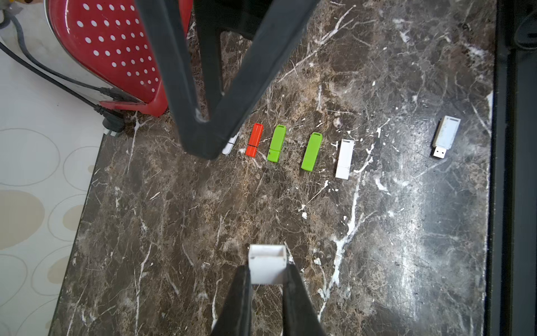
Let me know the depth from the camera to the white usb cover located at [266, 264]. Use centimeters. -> The camera sees the white usb cover located at [266, 264] at a depth of 8.9 cm.
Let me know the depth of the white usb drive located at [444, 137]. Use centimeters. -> The camera sees the white usb drive located at [444, 137] at a depth of 25.0 cm.
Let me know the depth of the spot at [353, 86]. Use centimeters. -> The camera sees the spot at [353, 86] at a depth of 30.0 cm.
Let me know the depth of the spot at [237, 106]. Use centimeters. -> The camera sees the spot at [237, 106] at a depth of 6.7 cm.
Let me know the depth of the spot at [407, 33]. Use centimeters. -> The camera sees the spot at [407, 33] at a depth of 29.0 cm.
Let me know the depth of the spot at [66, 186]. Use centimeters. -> The camera sees the spot at [66, 186] at a depth of 42.7 cm.
